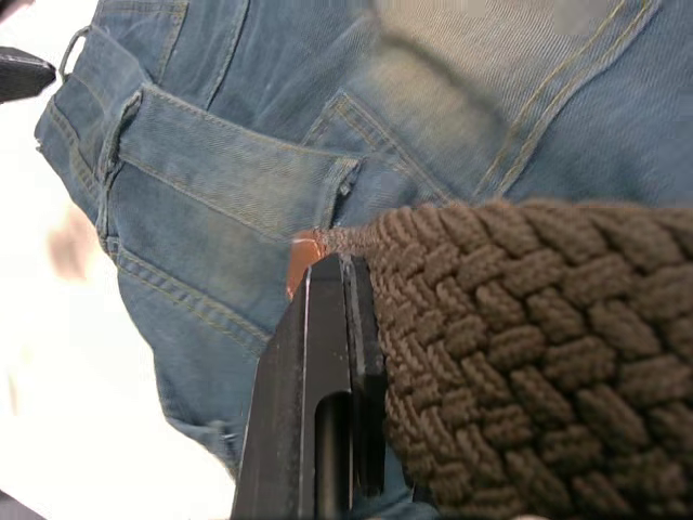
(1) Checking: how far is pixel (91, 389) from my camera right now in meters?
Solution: 0.278 metres.
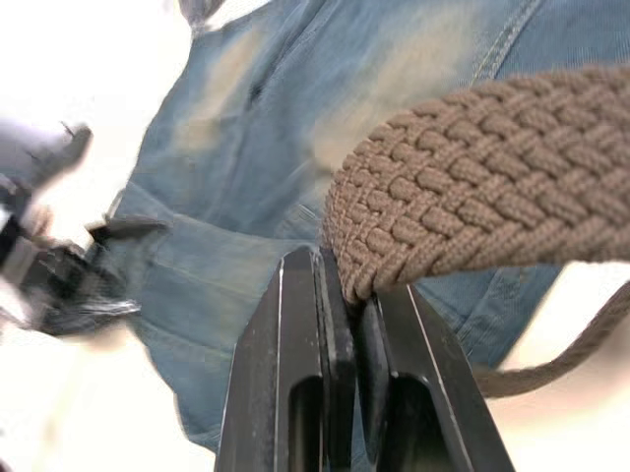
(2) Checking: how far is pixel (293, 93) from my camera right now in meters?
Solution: 0.326 metres.
